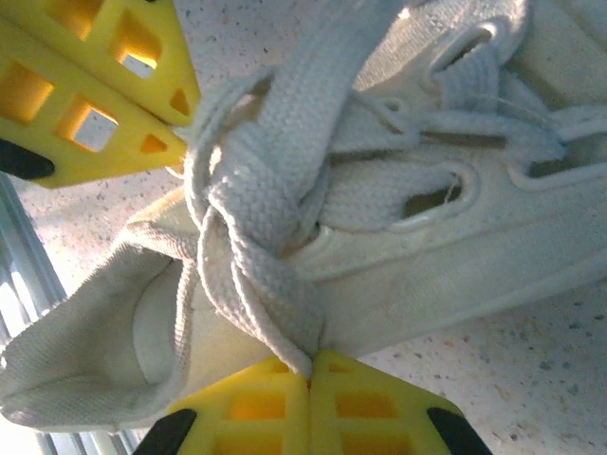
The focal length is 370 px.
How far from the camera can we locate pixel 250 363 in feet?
0.302

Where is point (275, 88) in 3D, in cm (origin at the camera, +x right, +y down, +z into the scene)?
(-0.6, -2.9, 7.5)

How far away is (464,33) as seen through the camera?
0.095 meters

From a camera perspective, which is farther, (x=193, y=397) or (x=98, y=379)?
(x=98, y=379)

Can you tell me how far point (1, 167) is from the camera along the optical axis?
71 mm

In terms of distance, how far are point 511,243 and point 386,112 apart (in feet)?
0.136

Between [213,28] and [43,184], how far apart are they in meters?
0.158

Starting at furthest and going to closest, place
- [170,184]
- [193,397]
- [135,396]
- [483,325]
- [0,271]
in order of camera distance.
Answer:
[0,271] → [170,184] → [483,325] → [135,396] → [193,397]

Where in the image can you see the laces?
(251, 228)

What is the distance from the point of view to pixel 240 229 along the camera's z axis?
0.226 feet

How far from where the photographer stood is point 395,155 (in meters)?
0.084

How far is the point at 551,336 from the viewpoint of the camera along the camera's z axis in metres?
0.123

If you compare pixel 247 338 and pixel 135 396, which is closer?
pixel 247 338

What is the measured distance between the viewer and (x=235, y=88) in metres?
0.075

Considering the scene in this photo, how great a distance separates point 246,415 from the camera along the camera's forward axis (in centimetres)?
7.2

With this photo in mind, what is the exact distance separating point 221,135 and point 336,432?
5.8 cm

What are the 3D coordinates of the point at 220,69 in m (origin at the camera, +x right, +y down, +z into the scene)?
(-0.045, -0.086, 0.196)
